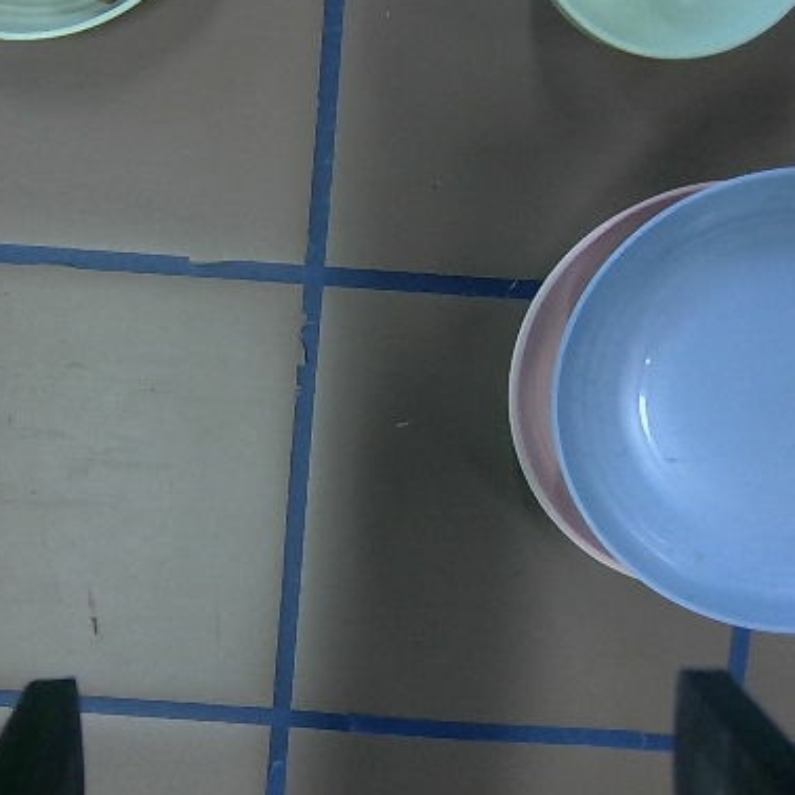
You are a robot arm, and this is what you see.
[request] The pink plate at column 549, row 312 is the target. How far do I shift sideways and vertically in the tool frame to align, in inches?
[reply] right 4.3 inches; up 1.6 inches
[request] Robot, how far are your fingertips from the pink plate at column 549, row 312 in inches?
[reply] roughly 13.1 inches
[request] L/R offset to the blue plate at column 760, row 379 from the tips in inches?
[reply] right 7.4 inches
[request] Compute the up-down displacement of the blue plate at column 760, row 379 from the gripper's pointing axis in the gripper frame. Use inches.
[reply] up 0.6 inches
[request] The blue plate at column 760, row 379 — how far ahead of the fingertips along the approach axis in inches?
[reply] roughly 10.4 inches
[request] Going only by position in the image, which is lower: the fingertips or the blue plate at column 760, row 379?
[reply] the fingertips
